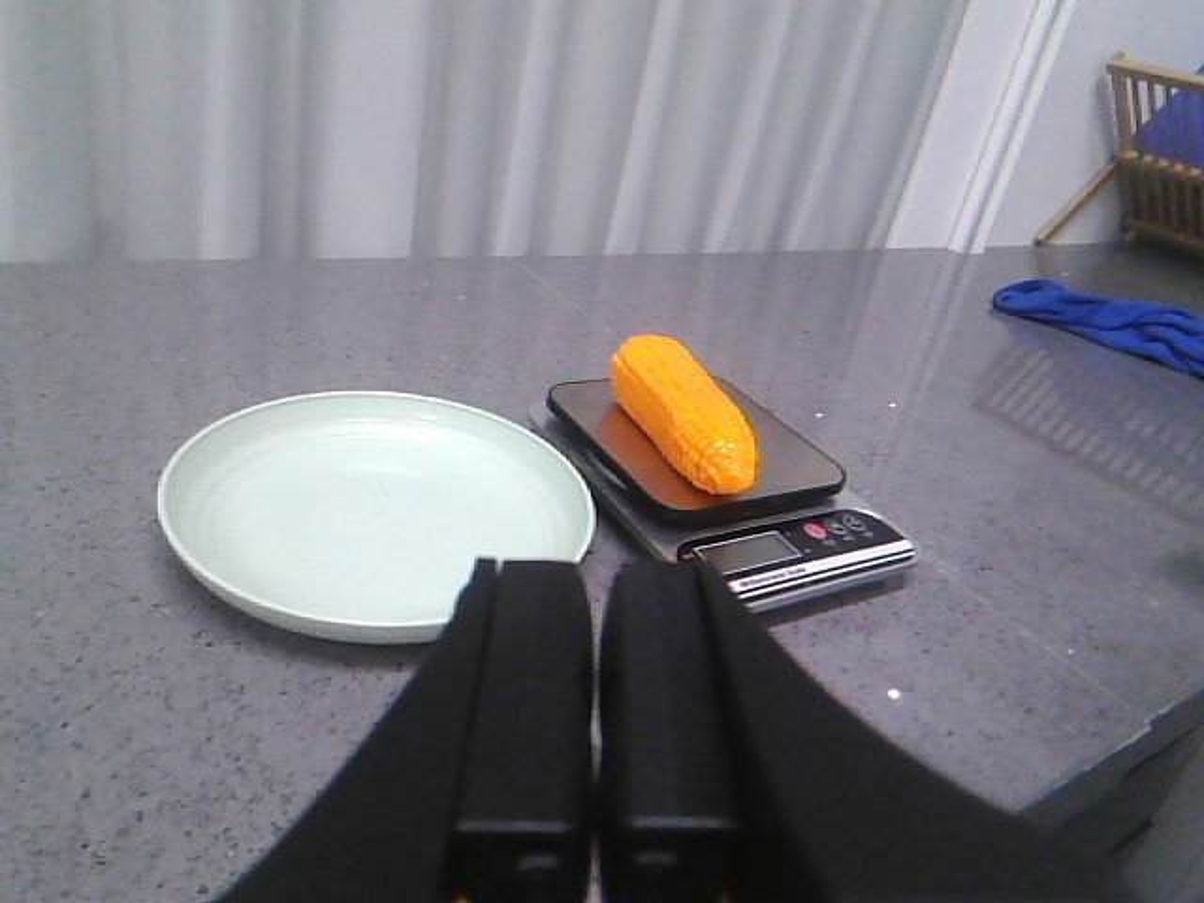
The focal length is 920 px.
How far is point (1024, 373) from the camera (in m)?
0.836
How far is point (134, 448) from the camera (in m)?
0.478
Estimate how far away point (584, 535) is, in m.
0.434
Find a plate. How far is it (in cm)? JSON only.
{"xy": [335, 512], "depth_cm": 44.8}
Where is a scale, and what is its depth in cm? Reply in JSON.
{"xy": [787, 540], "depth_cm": 47.1}
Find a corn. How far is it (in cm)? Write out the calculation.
Location: (666, 390)
Endpoints: (655, 441), (718, 387)
Size in the image = √((718 - 655)² + (441 - 387)²) = 83 px
True size ≈ 4.5 cm
Distance from the camera = focal length · true size / size in the image = 920 · 4.5 / 83 = 49.9 cm
